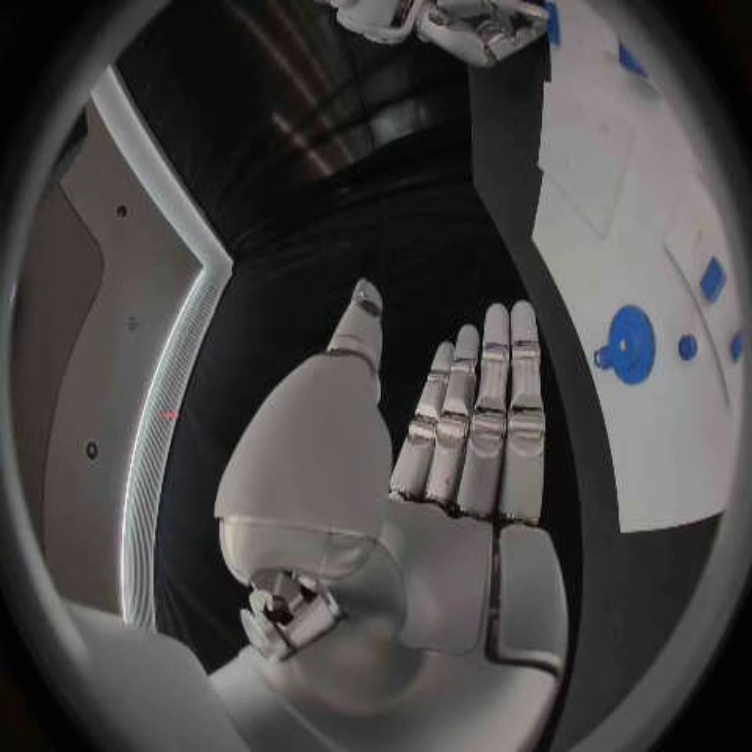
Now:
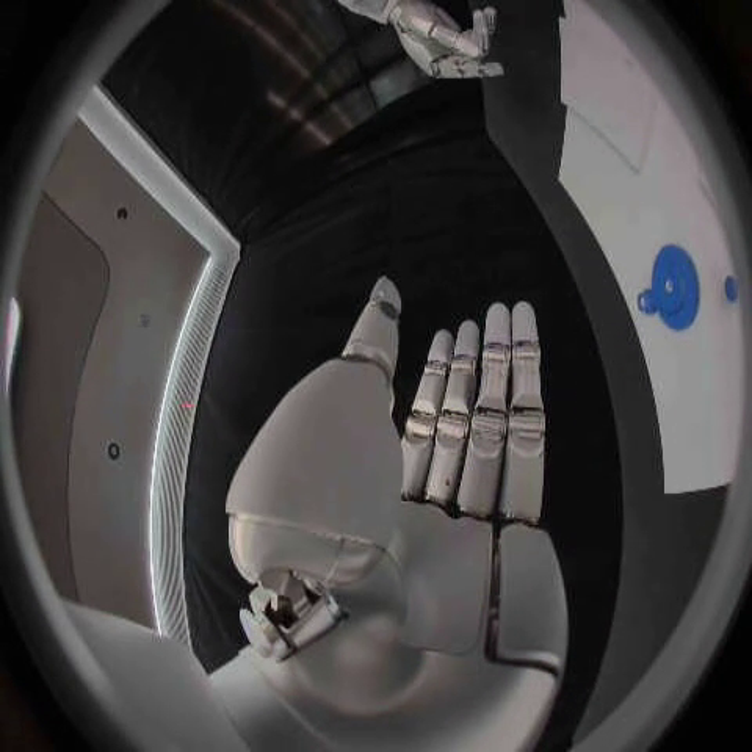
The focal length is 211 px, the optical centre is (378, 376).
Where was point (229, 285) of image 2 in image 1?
[218, 302]
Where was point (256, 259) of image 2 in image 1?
[247, 278]
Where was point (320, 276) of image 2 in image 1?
[308, 305]
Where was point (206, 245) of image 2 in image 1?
[199, 257]
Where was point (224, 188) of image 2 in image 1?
[223, 203]
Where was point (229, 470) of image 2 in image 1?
[206, 487]
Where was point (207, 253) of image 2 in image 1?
[200, 265]
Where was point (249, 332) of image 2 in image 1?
[235, 351]
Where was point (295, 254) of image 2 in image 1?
[286, 280]
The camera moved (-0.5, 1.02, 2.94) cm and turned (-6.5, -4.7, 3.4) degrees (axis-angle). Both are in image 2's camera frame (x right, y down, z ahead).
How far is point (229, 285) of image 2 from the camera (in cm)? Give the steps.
In image 1: (218, 302)
Lens distortion: too large to triangulate
Depth by eye ≈ 135.1 cm
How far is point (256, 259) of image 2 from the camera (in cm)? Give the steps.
In image 1: (247, 278)
Lens distortion: too large to triangulate
Depth by eye ≈ 126.5 cm
